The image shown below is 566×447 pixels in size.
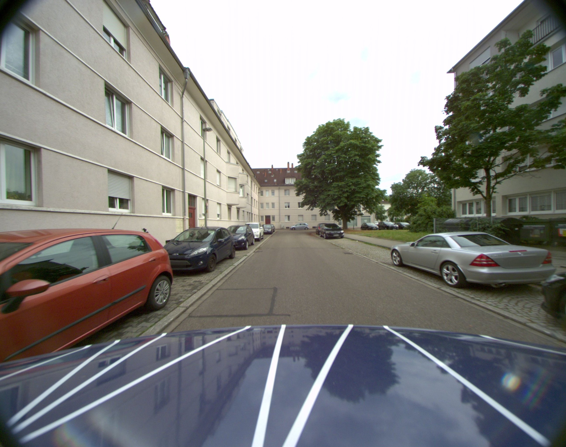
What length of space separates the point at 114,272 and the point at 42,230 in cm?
441

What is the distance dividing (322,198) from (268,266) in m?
22.8

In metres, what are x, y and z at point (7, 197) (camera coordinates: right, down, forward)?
(-6.76, -0.68, 4.85)

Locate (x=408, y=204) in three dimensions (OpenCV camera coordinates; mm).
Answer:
(30577, -5329, 49034)

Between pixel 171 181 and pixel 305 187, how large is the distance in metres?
20.6

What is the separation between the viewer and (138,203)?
27.4 ft

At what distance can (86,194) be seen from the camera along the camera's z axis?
6141mm

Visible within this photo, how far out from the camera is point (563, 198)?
11488 millimetres

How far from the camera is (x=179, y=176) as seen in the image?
1168 centimetres

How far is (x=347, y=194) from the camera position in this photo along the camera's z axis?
85.2 feet

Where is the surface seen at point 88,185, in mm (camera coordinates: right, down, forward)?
(-6139, -1266, 6246)

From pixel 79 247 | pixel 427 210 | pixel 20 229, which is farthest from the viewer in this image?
pixel 427 210

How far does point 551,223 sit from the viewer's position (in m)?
9.42

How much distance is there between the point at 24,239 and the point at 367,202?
29.2 metres

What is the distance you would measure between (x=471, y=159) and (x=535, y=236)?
5.04 metres

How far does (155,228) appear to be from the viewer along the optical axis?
943 cm

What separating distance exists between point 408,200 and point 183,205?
163 feet

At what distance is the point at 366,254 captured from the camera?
35.1 feet

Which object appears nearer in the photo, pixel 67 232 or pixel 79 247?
pixel 79 247

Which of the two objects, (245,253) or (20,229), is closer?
(20,229)

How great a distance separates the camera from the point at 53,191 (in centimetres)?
529

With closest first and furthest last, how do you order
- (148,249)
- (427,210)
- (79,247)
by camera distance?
(79,247)
(148,249)
(427,210)
